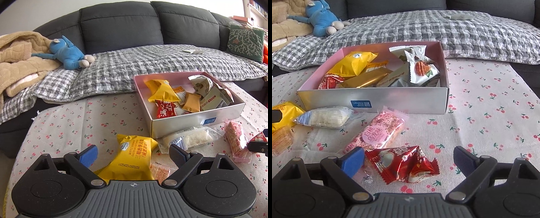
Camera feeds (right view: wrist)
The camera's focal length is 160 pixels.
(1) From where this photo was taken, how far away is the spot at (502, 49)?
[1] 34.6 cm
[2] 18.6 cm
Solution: 1
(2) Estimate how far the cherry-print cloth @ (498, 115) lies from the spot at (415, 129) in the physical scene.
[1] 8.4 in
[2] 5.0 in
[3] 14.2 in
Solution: 2
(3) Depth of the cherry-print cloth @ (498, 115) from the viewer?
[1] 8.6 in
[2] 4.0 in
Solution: 1
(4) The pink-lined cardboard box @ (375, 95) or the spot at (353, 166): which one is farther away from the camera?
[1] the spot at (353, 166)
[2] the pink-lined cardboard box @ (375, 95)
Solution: 2
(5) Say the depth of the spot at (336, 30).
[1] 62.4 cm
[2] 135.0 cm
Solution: 1
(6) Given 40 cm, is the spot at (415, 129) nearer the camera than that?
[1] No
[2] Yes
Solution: 2
